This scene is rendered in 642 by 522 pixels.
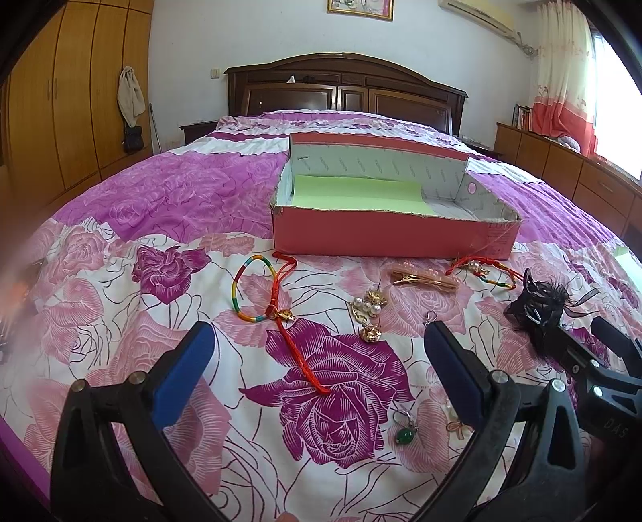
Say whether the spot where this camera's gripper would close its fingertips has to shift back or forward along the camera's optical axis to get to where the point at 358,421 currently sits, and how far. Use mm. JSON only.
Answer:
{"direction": "back", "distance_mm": 24}

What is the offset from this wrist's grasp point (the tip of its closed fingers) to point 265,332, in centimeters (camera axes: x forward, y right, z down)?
(1.9, -3.2, 1.3)

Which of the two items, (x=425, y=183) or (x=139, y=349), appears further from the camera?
(x=425, y=183)

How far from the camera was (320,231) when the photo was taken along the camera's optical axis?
8.15 inches

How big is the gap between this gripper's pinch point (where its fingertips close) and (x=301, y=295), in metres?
0.052

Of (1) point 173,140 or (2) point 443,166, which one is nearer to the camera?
(2) point 443,166

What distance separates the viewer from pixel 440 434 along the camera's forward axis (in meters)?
0.096

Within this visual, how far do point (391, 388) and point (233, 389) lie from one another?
8.8 cm

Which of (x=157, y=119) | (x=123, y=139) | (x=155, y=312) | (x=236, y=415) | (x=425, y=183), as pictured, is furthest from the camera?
(x=157, y=119)

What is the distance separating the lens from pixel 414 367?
132 mm

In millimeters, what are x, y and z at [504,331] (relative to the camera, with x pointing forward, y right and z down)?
(148, 150, 59)

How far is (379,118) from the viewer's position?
4.643 ft

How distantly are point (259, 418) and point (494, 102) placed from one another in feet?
9.055

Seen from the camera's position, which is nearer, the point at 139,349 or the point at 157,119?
the point at 139,349

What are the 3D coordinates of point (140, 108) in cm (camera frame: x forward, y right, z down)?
(145.0, -155.2, -130.4)

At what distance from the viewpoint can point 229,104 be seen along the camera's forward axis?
169.4cm

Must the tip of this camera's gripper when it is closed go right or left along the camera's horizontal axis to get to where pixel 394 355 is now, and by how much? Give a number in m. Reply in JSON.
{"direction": "right", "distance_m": 0.049}

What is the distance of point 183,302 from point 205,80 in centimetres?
227.5

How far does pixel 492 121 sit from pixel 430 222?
253.6 centimetres

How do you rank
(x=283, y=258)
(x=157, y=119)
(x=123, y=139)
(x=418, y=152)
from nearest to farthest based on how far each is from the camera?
(x=283, y=258) < (x=418, y=152) < (x=123, y=139) < (x=157, y=119)

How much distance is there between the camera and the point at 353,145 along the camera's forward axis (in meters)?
0.308

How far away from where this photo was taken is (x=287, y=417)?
0.105m

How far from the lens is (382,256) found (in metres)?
0.225

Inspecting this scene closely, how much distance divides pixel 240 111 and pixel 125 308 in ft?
6.586

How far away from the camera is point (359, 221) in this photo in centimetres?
19.9

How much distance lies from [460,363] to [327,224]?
152mm

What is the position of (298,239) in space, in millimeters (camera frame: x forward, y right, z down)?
(213, -16, -16)
